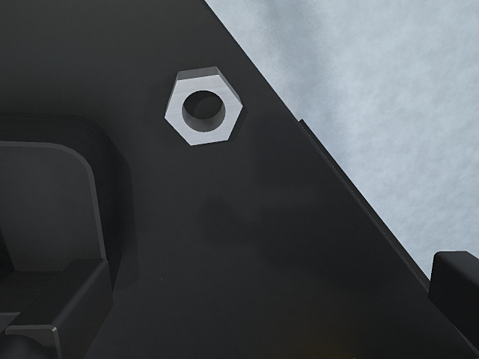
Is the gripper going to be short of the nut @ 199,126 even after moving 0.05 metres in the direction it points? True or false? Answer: true
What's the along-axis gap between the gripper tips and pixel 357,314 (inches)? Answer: 8.3 inches
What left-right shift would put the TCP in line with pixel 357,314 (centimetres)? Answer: right by 11.7 centimetres
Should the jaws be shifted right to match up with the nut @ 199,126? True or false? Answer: false
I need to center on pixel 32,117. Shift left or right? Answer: left
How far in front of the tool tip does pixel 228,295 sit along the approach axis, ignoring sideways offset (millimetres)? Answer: 182 millimetres
